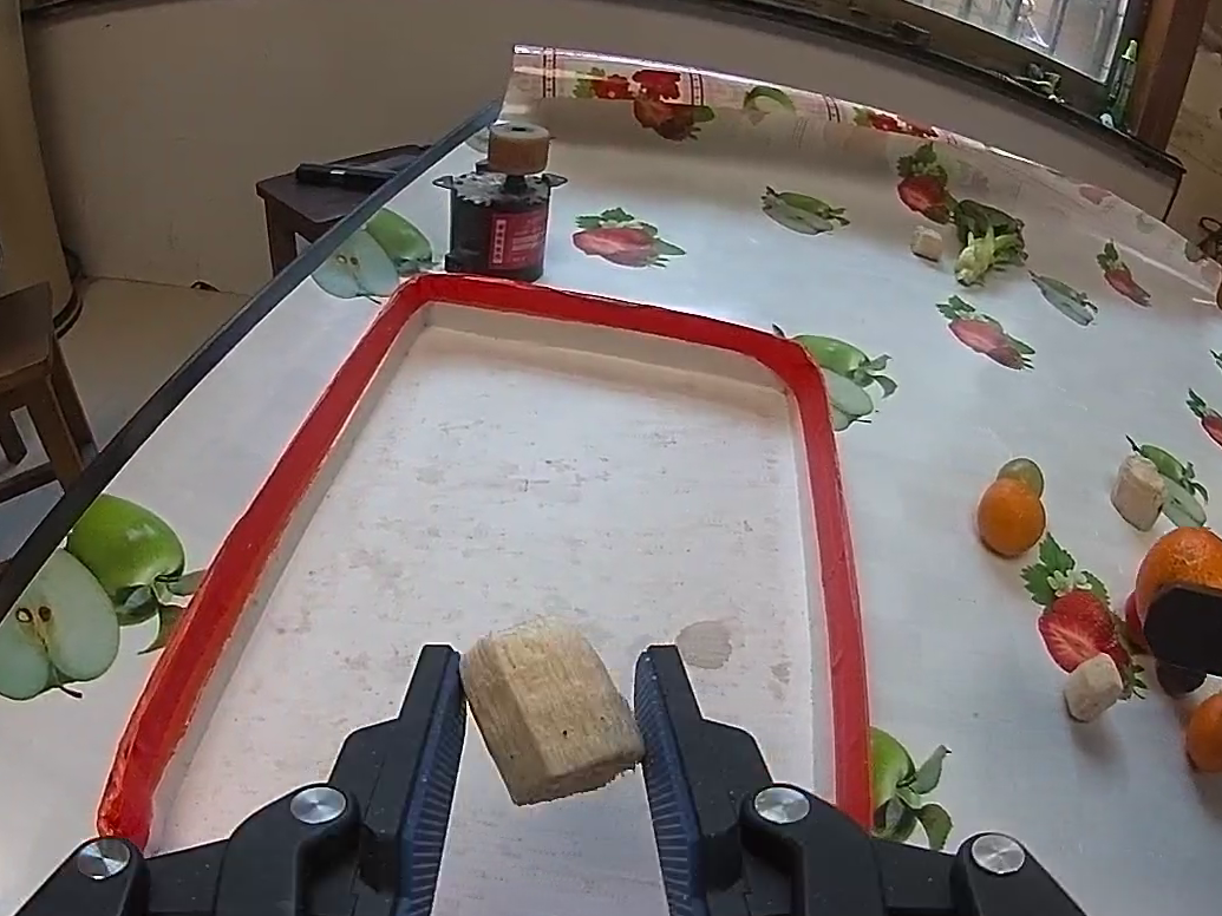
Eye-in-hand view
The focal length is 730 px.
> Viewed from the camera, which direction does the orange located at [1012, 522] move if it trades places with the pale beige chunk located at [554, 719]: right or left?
Left.
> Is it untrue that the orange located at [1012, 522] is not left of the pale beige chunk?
No.
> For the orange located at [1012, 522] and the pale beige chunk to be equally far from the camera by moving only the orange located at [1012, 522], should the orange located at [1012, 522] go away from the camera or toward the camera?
Toward the camera.
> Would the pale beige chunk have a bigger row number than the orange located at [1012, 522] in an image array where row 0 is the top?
Yes.
